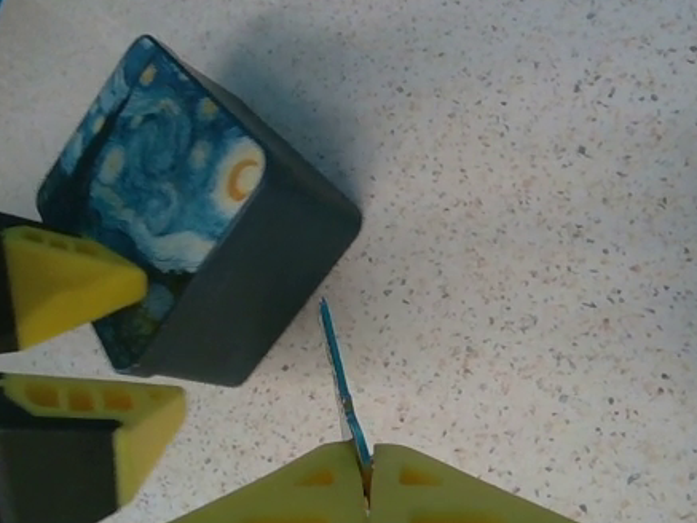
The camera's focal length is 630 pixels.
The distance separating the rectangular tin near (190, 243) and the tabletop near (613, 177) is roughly 0.187 m.
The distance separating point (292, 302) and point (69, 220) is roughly 0.143 m.
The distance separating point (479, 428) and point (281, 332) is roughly 0.123 m.
